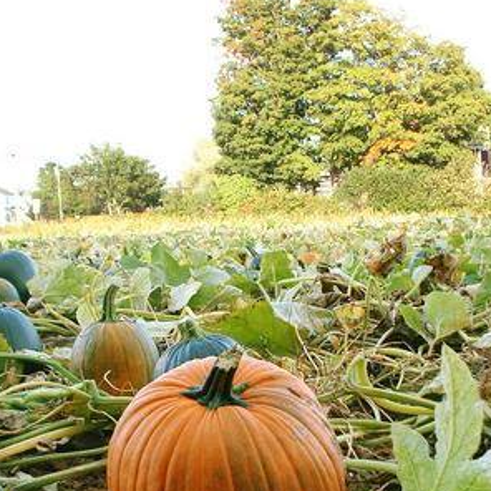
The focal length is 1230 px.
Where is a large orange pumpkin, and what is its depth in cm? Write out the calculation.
Position in the image: (226, 466)
Edge pixels: (108, 456), (344, 476)
Size in pixels = √((344 − 108)² + (476 − 456)²) = 237 px
Actual size ≈ 30.9 cm
Distance from the camera = focal length × actual size ÷ size in pixels = 1230 × 30.9 ÷ 237 = 160.4 cm
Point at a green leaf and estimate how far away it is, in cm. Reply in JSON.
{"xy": [453, 465], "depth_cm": 149.5}
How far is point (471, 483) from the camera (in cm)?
147.5
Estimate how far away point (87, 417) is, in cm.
213.9
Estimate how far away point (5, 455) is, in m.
1.996
